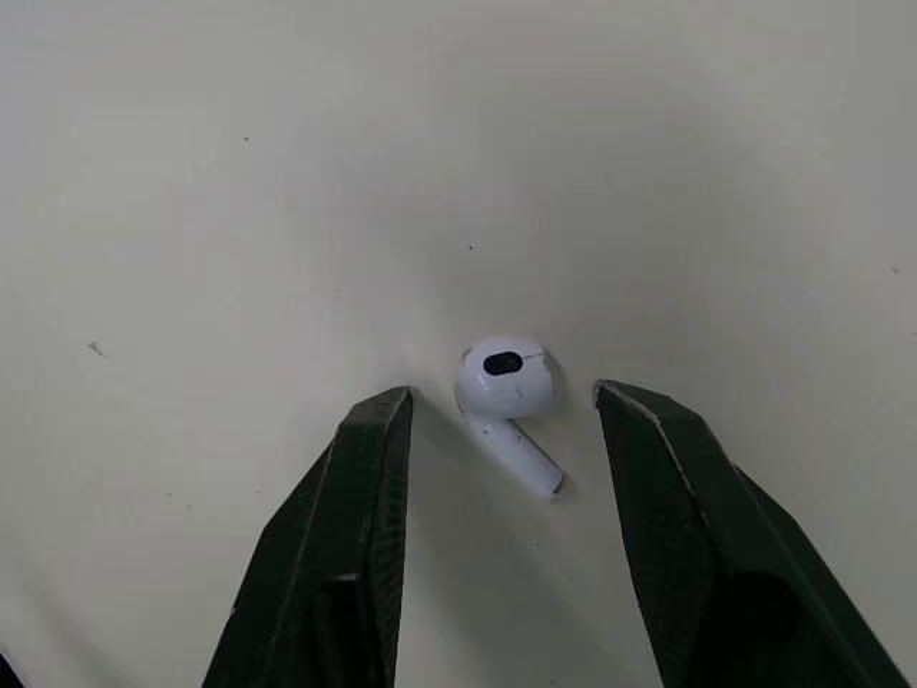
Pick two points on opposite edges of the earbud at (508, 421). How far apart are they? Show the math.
True size ≈ 2.5 cm
Edges: (499, 337), (514, 476)
Size in the image = √((514 − 499)² + (476 − 337)²) = 140 px
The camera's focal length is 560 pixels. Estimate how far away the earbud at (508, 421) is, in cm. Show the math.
Depth = focal length × true size ÷ size in the image = 560 × 2.5 ÷ 140 = 10.0 cm
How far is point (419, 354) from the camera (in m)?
0.10
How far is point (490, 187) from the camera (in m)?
0.10
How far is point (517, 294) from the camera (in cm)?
10.1
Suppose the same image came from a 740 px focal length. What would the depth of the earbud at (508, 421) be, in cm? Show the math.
Depth = focal length × true size ÷ size in the image = 740 × 2.5 ÷ 140 = 13.2 cm
